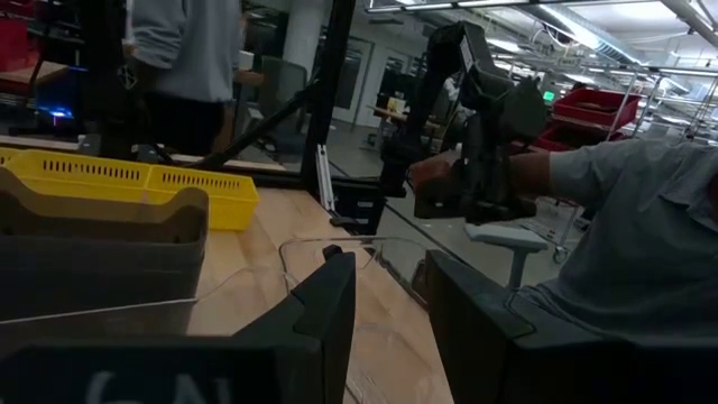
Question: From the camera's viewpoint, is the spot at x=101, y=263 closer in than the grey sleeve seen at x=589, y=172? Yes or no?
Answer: yes

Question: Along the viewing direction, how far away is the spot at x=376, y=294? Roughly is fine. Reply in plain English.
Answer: The distance between the lens and the spot at x=376, y=294 is 50 cm.

